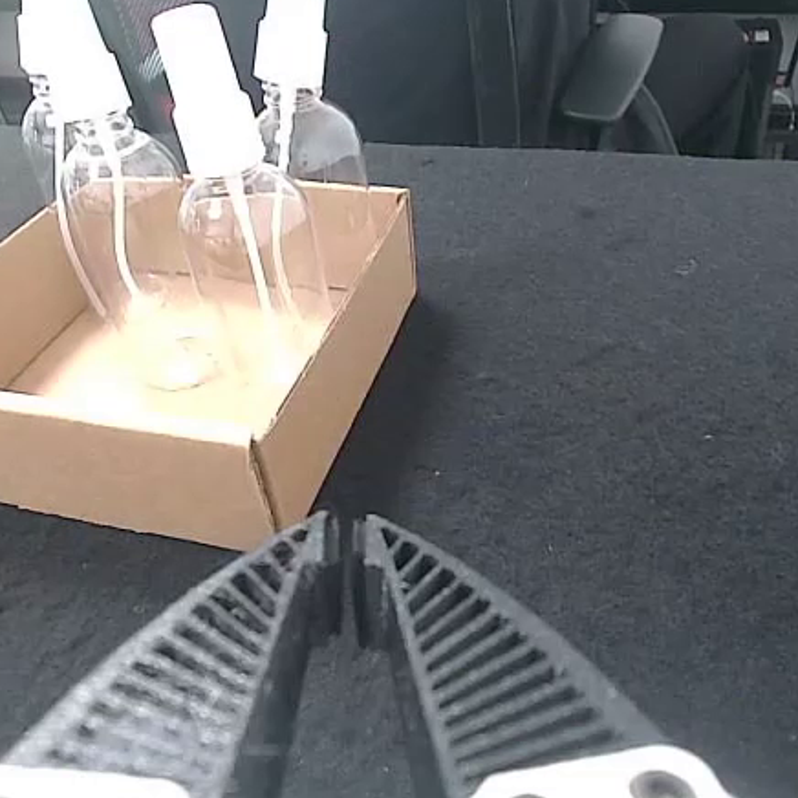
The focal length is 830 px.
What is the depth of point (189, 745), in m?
0.088
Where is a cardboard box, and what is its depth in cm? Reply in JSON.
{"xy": [187, 478], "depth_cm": 24.6}
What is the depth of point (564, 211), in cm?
37.7
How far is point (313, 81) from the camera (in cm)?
27.6
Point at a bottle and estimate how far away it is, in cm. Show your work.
Pixel: (246, 222)
Opposite edges: (179, 215), (289, 179)
Size in pixels = √((289 - 179)² + (215 - 179)²) = 116 px
True size ≈ 3.6 cm
Depth = focal length · true size / size in pixels = 830 · 3.6 / 116 = 25.8 cm
